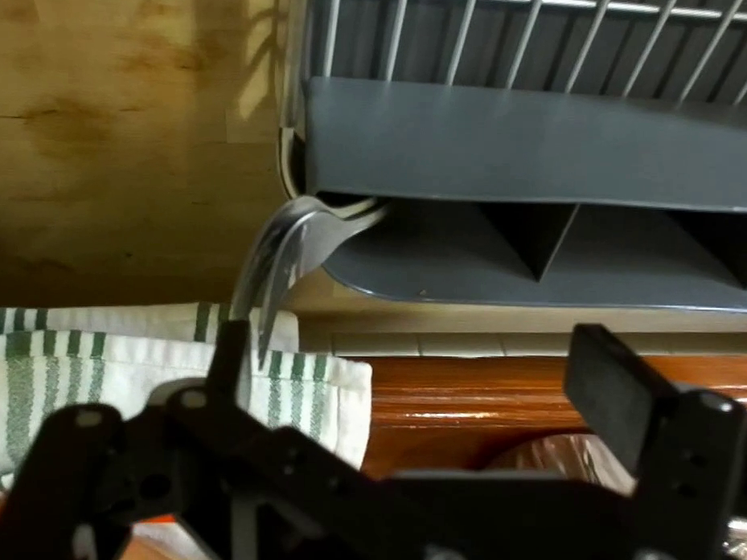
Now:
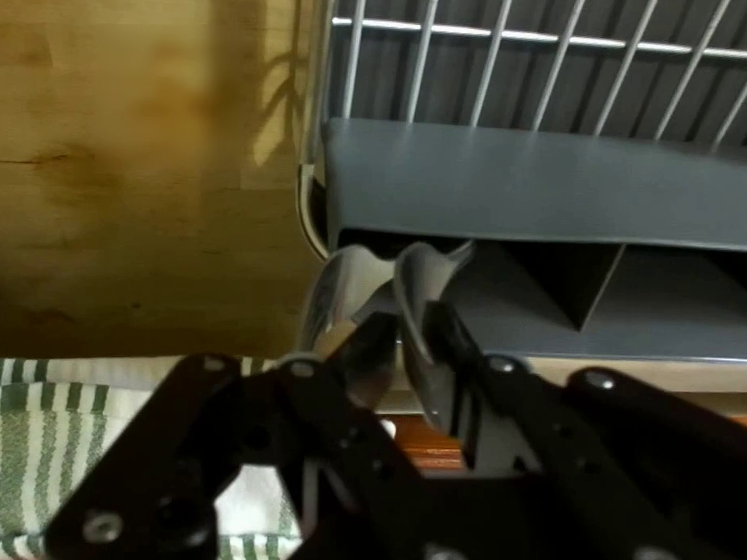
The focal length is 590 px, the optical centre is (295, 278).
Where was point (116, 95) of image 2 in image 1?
[103, 50]
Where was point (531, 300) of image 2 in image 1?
[497, 252]
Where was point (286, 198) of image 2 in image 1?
[270, 153]
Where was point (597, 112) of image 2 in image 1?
[568, 70]
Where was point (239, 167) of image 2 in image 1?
[225, 121]
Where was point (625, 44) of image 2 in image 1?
[596, 4]
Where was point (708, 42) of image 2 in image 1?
[675, 2]
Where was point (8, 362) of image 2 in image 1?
[9, 312]
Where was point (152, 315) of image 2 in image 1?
[144, 264]
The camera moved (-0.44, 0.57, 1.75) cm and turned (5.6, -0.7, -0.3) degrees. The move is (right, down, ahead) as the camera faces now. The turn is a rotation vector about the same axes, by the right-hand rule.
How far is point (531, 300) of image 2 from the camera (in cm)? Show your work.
In image 1: (497, 252)
Lens distortion: small
With the camera's turn undone = (497, 252) rotated by (-5.6, 0.7, 0.3) degrees = (505, 311)
Parallax in x = 505 - 531 = -26 px
Pixels from centre = 505 - 295 = 210 px
Depth = (focal length × move right - pixels from centre × move ahead) / parallax = (590 × (-0.44) - 210 × 1.75) / (-26) = (-259.6 - 367.5) / (-26) = -627.1 / (-26) = 24.1 cm
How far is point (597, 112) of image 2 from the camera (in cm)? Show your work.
In image 1: (568, 70)
Lens distortion: small
With the camera's turn undone = (568, 70) rotated by (-5.6, 0.7, 0.3) degrees = (570, 133)
Parallax in x = 570 - 597 = -27 px
Pixels from centre = 570 - 295 = 275 px
Depth = (focal length × move right - pixels from centre × move ahead) / parallax = (590 × (-0.44) - 275 × 1.75) / (-27) = (-259.6 - 481.25) / (-27) = -740.85 / (-27) = 27.4 cm
